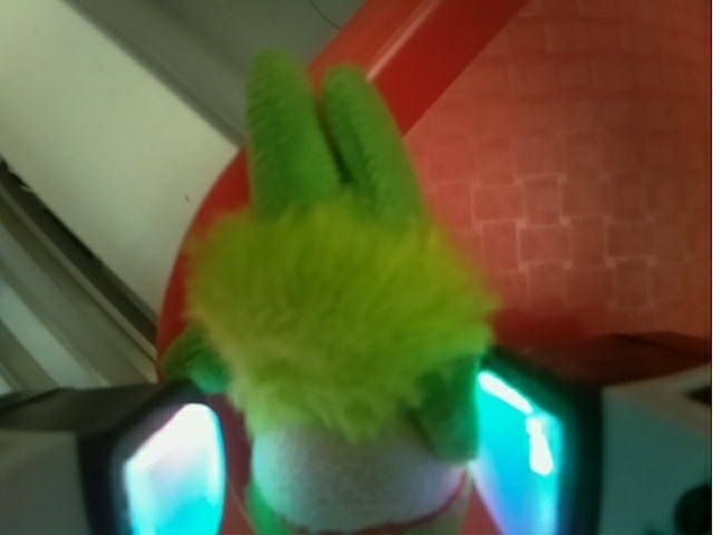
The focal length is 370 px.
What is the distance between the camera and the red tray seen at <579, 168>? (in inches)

2.7in

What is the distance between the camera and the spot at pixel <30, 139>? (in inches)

3.7in

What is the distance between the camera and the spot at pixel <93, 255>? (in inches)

3.6in

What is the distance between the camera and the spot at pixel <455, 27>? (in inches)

2.5in

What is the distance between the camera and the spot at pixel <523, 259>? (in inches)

2.7in

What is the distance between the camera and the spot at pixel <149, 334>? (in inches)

3.4in

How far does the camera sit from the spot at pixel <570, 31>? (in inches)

2.6in

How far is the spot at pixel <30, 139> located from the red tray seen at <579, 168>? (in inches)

5.3in

